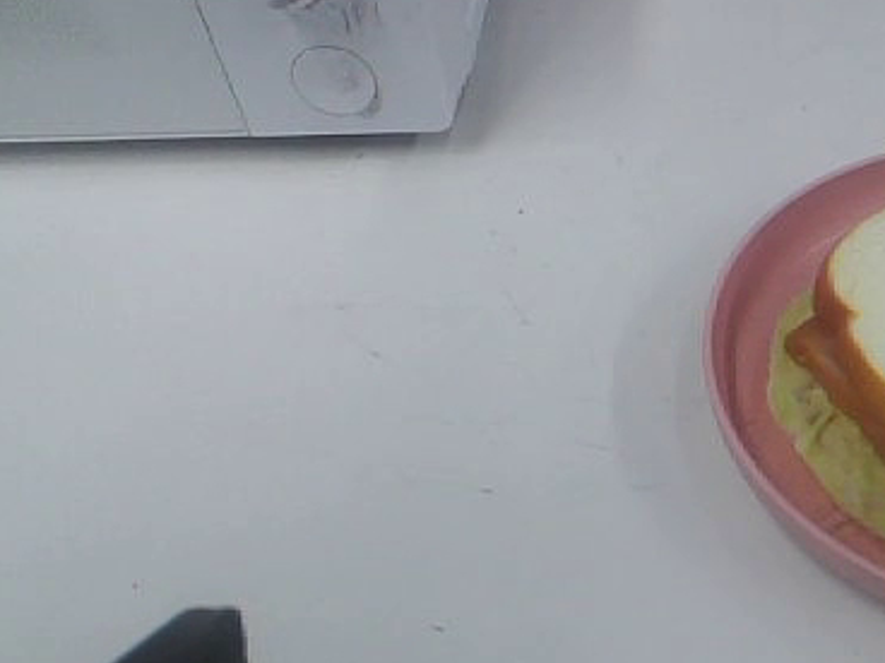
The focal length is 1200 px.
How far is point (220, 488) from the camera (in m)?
0.437
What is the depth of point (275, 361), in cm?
47.4
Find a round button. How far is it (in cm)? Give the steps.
Position in the image: (335, 78)
Endpoints: (292, 80), (376, 80)
Span in the image = 376 - 292 = 84 px
Physical span ≈ 3.6 cm
Distance = focal length · physical span / span in the image = 1200 · 3.6 / 84 = 51.4 cm
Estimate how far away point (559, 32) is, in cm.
60.1
